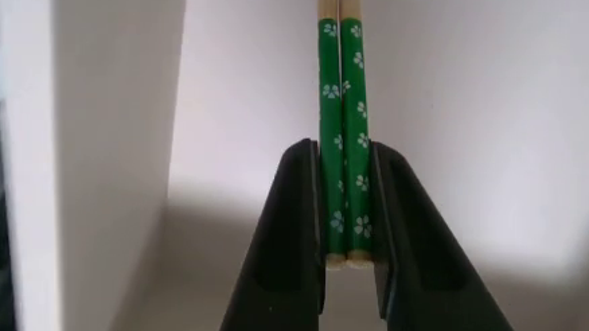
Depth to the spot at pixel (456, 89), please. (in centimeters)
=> About 26.6cm.
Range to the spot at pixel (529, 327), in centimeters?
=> 35.4cm or so.
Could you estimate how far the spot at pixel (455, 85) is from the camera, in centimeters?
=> Roughly 26.5cm.
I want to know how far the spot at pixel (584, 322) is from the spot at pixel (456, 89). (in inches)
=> 8.2in
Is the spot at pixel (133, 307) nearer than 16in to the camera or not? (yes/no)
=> Yes.
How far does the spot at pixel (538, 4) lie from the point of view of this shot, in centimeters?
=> Roughly 23.9cm from the viewpoint.
